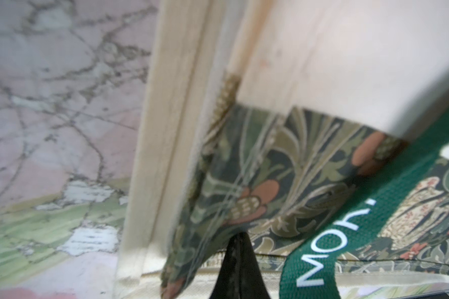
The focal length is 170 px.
1. What's the offset between my fingertips and the green strap, per axis of my own frame?
Right: 4.0 centimetres, down: 2.5 centimetres, back: 0.7 centimetres.
